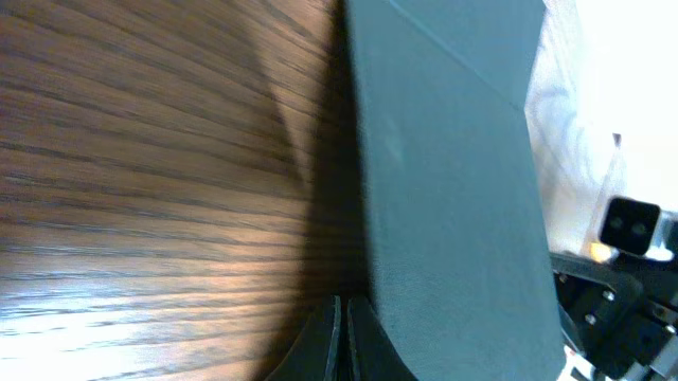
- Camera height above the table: 4 inches
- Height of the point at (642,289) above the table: 4 inches
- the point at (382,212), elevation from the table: 1 inch
